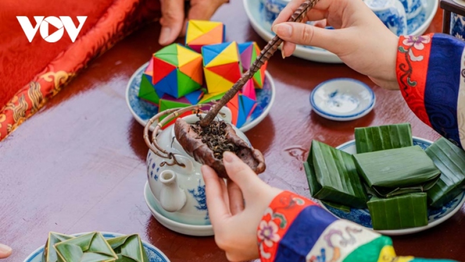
The physical width of the dried lotus pod comes out to 0.046 m.
The physical width of the white porcelain teapot comes out to 0.117 m.
In camera coordinates, the dried lotus pod has a depth of 0.853 m.
In real life, the dried lotus pod is about 0.096 m long.
Checking the small white dish at [152, 109] against the banana leaf wrapped cake at [397, 171], the one with less depth is the banana leaf wrapped cake.
The photo places the white saucer at [173, 223] at a depth of 0.909 m.
